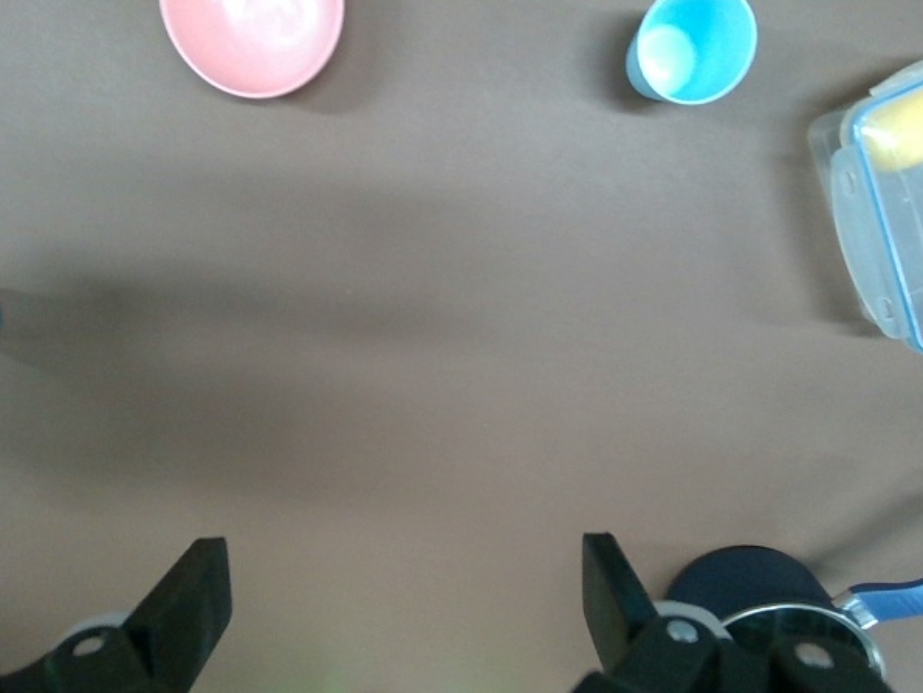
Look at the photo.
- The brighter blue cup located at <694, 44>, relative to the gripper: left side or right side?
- Right, judging by the image.
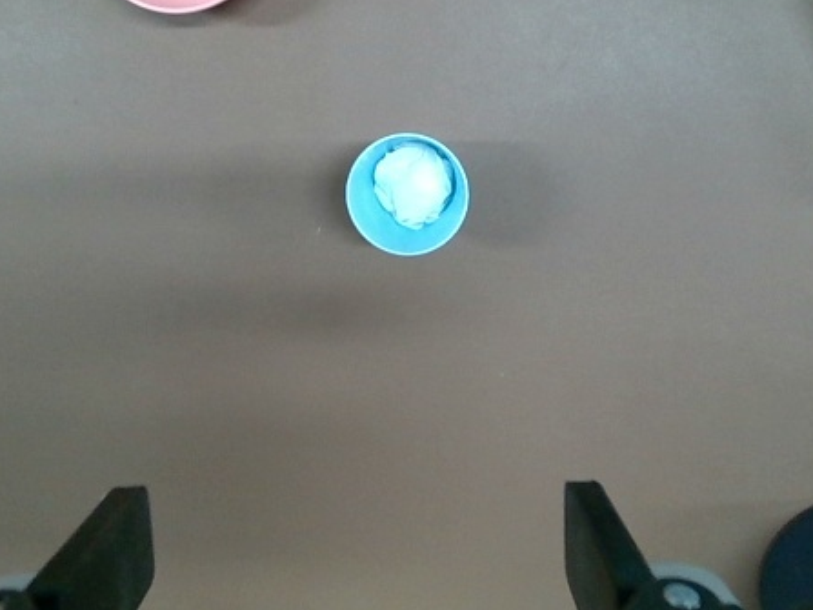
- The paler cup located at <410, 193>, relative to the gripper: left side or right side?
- Right, judging by the image.
